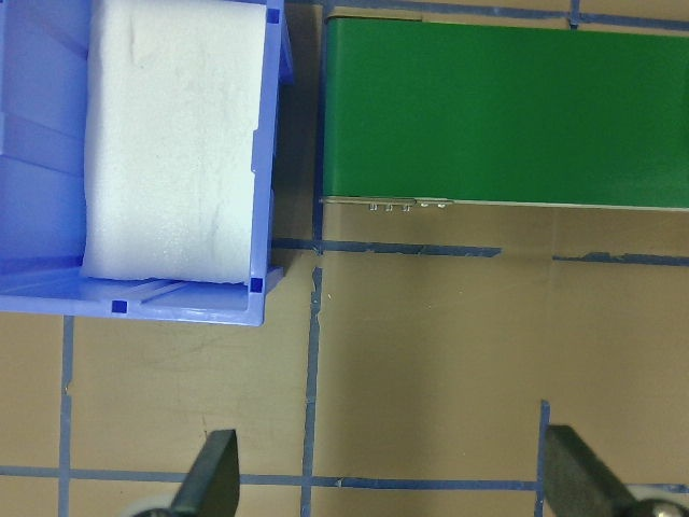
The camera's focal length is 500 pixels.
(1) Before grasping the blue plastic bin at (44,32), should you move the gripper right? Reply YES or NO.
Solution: NO
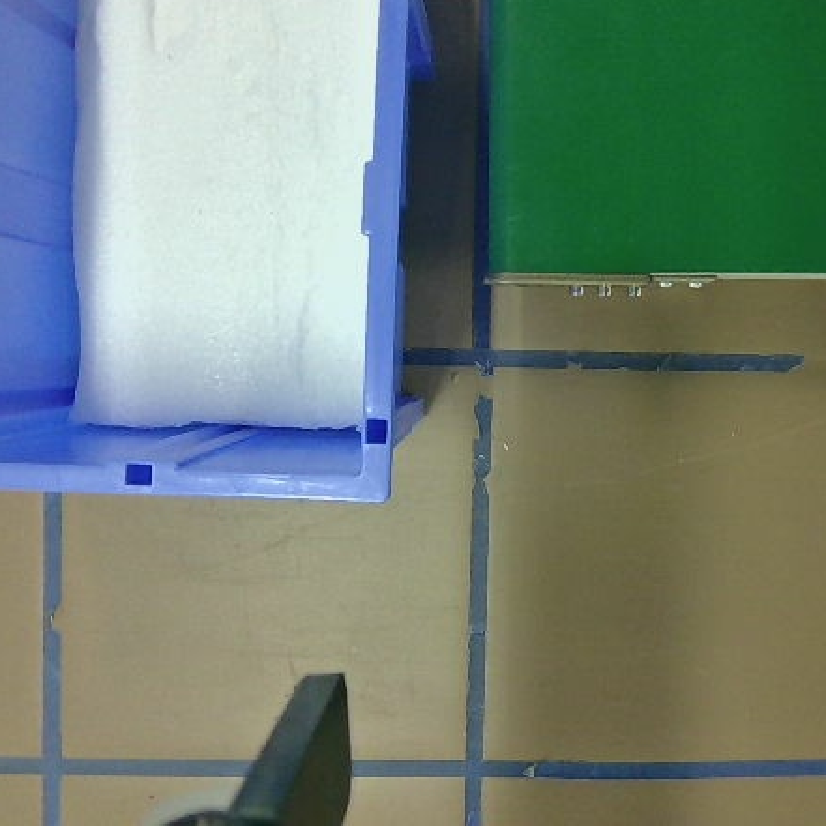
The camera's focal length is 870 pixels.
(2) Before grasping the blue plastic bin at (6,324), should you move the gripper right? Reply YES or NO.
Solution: NO
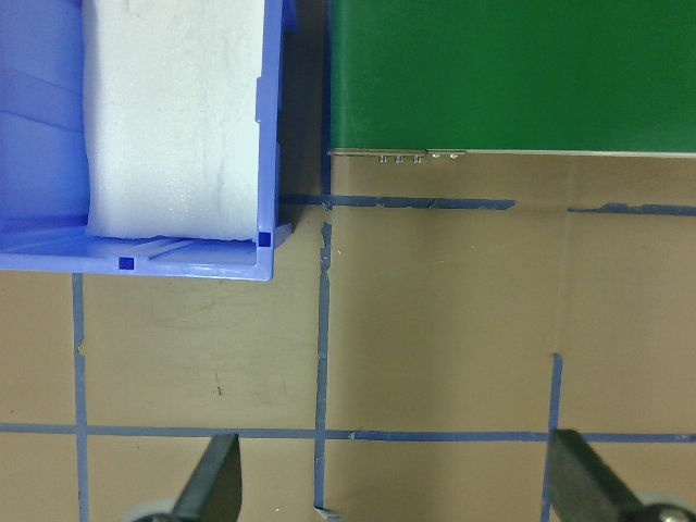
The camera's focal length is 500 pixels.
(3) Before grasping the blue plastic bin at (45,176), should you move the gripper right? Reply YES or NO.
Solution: NO
